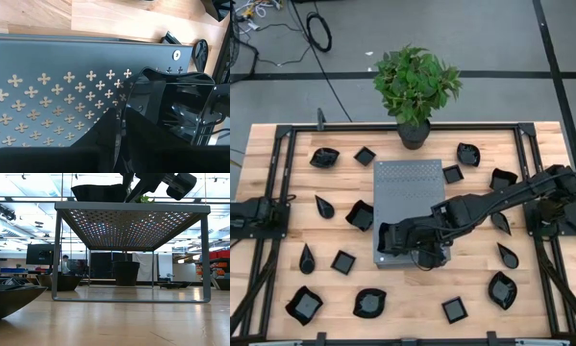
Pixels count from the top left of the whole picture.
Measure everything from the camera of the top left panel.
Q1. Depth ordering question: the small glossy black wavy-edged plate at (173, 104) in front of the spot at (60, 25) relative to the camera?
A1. Yes.

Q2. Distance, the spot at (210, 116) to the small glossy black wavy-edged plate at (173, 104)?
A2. 417 millimeters.

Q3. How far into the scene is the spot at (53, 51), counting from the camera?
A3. 93 millimeters.

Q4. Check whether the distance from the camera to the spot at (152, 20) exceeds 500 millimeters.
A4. No.

